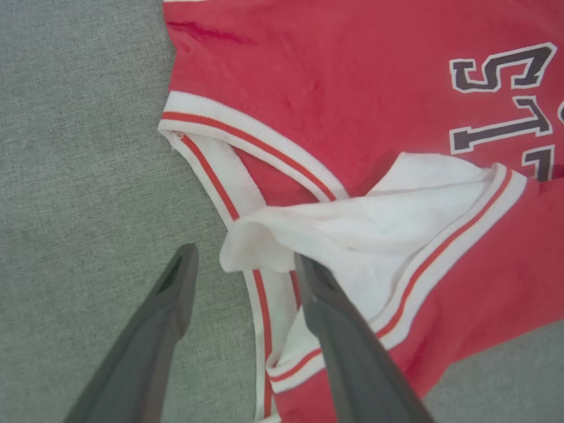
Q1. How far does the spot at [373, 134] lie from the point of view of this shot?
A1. 15.9 centimetres.

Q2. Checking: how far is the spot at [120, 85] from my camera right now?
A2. 14.2 centimetres.

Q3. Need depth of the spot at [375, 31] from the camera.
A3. 16.0 centimetres.

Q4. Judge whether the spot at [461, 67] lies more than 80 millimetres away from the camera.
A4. Yes.

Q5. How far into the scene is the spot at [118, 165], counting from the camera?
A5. 13.7 centimetres.

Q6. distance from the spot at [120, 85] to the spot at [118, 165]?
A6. 4.5 centimetres.

